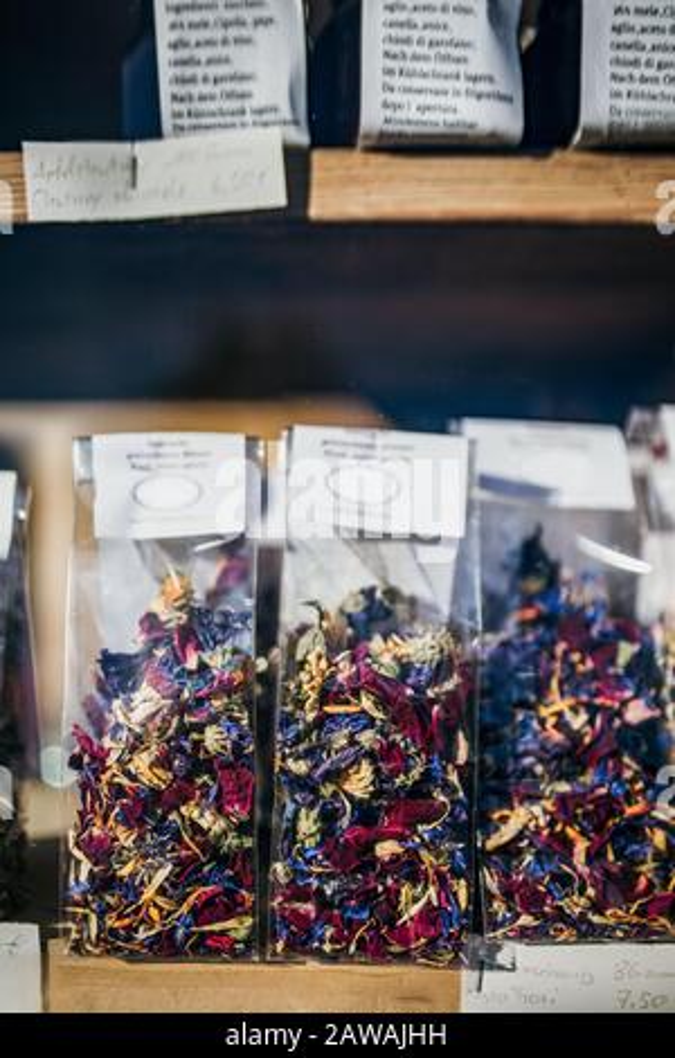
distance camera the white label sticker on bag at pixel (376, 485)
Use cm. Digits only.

73.5

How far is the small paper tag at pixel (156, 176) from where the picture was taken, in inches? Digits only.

27.4

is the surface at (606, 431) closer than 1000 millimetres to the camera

Yes.

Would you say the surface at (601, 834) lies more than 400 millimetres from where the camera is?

Yes.

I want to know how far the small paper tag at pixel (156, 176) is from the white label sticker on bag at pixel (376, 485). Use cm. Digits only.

15.3

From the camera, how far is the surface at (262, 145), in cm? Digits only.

69.3

